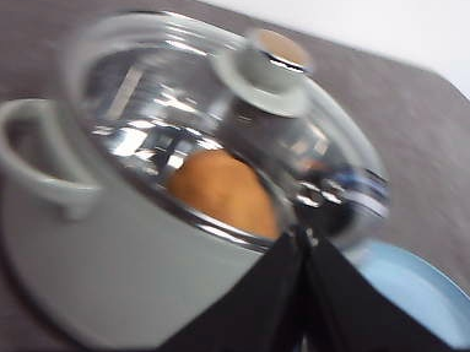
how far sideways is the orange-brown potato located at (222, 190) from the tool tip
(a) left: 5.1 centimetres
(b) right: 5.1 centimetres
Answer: (a)
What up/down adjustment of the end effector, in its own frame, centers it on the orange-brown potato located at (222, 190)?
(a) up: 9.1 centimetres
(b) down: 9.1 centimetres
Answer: (b)
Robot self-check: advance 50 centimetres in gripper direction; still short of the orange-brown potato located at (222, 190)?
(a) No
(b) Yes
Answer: (a)
